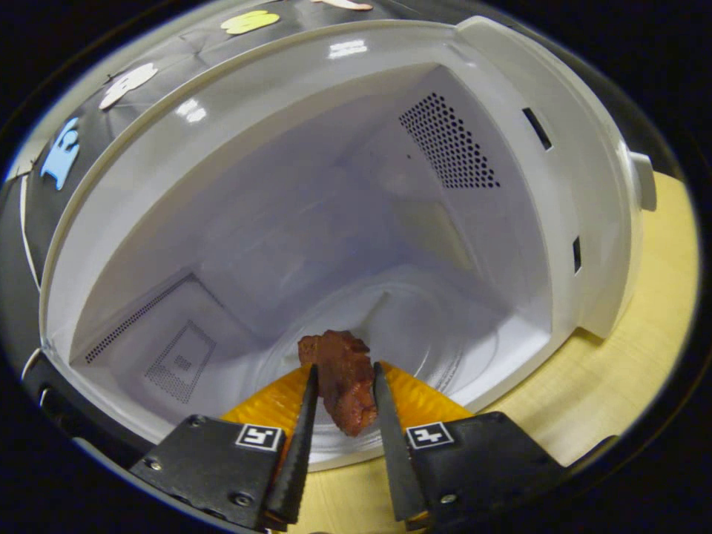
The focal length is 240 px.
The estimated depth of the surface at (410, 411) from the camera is 0.08m.
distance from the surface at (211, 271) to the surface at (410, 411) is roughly 0.34m
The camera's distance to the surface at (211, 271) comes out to 0.31m.
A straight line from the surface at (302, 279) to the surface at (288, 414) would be 0.30m long.
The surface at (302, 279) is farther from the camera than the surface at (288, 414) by 0.29m.
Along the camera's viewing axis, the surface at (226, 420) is 0.06m out.
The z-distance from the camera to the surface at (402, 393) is 0.09m.
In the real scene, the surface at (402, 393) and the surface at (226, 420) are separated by 0.08m, point to point.
